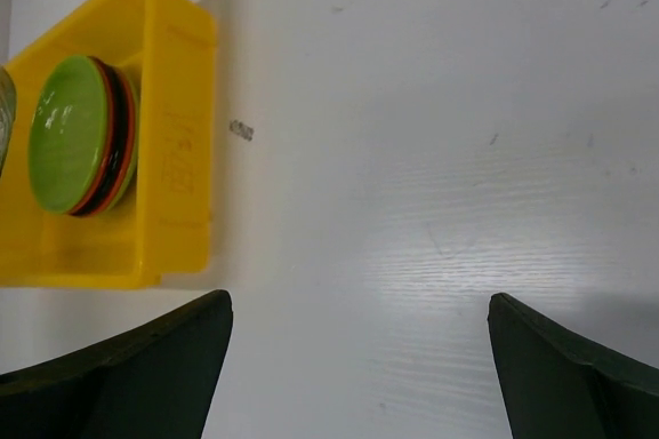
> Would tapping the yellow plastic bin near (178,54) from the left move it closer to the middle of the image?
yes
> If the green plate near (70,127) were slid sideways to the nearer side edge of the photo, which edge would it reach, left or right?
left
